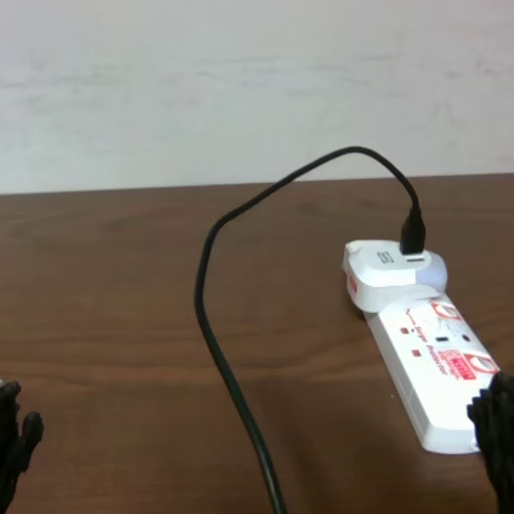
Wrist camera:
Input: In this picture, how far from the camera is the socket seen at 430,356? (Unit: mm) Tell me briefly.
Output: In this image, the depth of the socket seen at 430,356 is roughly 303 millimeters.
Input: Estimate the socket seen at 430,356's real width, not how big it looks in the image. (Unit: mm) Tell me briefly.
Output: From the image, the width of the socket seen at 430,356 is estimated at 64 millimeters.
